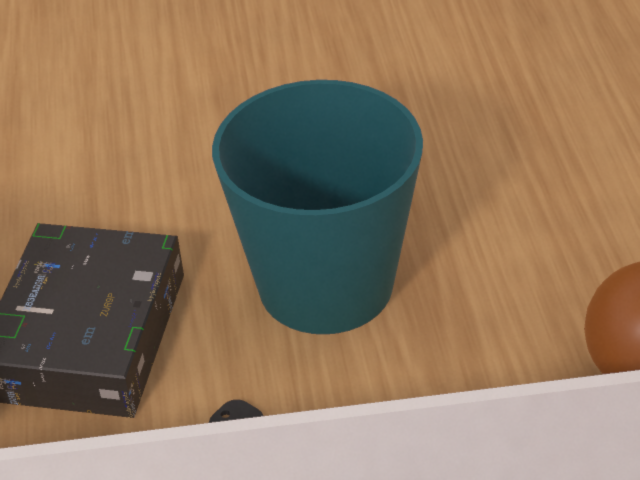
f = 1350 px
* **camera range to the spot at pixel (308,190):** 621 millimeters.
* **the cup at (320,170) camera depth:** 616 millimeters.
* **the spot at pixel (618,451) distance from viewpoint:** 500 millimeters.
